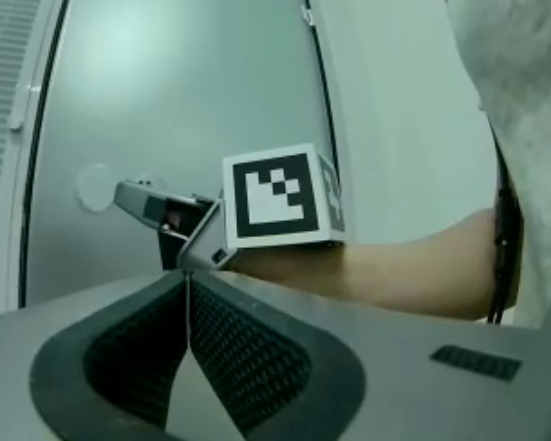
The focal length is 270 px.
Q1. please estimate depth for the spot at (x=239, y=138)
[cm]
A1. From where the picture was taken, the spot at (x=239, y=138) is about 66.2 centimeters away.

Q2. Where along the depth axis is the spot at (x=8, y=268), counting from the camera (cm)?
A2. In camera coordinates, the spot at (x=8, y=268) has a depth of 35.6 centimeters.

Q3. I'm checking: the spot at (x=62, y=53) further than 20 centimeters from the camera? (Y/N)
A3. Y.

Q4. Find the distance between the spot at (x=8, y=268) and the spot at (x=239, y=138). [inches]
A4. As the crow flies, the spot at (x=8, y=268) to the spot at (x=239, y=138) is 23.1 inches.

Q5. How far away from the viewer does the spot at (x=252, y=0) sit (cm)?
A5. From the viewpoint of this photo, the spot at (x=252, y=0) is 69.8 centimeters away.

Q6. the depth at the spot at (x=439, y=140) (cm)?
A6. Seen from the camera, the spot at (x=439, y=140) lies at a depth of 85.8 centimeters.

